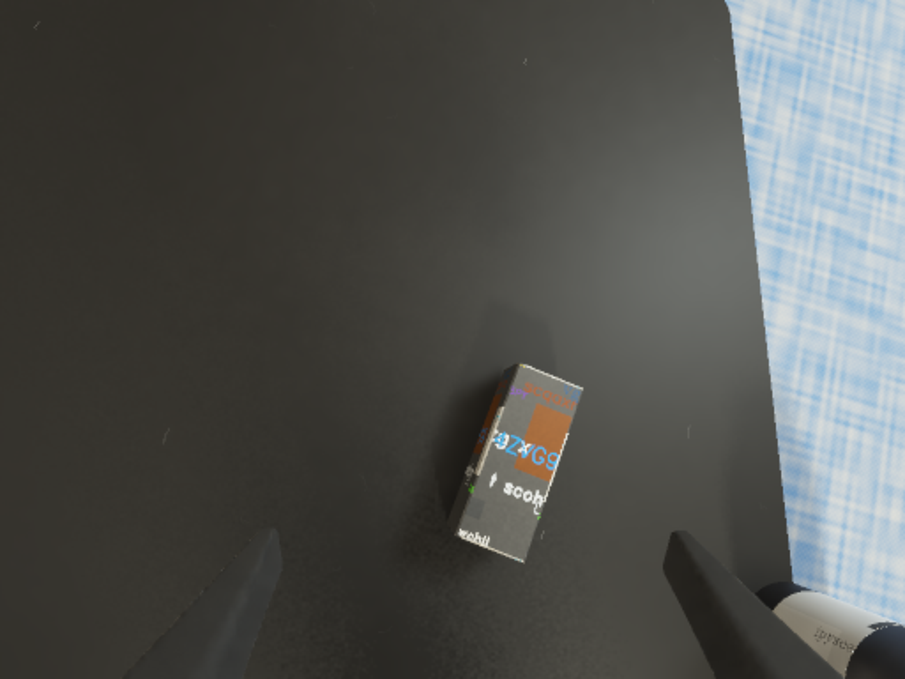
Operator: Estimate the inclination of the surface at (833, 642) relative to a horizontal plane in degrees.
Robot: about 90 degrees
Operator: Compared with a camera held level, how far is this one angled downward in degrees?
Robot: about 78 degrees
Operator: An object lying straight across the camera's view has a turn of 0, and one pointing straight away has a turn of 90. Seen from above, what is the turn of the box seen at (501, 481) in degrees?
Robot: about 68 degrees
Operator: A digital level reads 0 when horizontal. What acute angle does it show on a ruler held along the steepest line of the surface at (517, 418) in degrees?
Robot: about 0 degrees
